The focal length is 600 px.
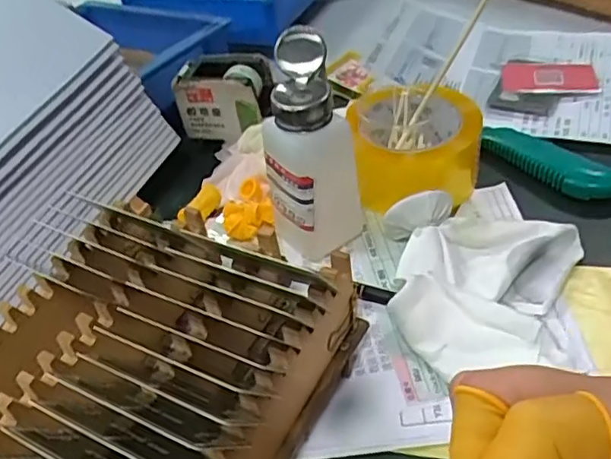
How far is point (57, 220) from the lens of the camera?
478mm

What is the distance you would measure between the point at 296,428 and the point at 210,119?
30.4 cm

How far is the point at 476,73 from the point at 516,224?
220mm

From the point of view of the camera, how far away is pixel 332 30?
2.777 ft

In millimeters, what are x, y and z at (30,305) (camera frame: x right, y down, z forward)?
(-161, 44, 351)

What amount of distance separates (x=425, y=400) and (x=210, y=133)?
0.31 meters

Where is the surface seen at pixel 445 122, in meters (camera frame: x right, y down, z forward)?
(0.117, -0.089, 0.503)

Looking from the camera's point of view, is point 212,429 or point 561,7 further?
point 561,7

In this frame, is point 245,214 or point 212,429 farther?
point 245,214

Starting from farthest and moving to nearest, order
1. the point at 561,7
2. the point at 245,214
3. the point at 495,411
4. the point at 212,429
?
1. the point at 561,7
2. the point at 245,214
3. the point at 212,429
4. the point at 495,411

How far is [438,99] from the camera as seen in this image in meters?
0.47

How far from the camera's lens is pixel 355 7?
73.8cm

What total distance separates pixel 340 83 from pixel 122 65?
23.6 cm

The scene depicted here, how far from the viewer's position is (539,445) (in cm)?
15.8

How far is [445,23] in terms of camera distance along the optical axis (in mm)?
638

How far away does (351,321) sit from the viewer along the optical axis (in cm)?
36.9

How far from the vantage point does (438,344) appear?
371 mm

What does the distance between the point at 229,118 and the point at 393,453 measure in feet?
1.04

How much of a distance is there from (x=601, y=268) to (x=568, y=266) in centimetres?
2.2

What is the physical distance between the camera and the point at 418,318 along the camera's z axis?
376mm

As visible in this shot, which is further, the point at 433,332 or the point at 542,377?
the point at 433,332

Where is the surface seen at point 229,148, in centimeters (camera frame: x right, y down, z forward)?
(-6.9, -7.3, 54.2)

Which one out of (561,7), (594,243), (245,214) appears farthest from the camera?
(561,7)
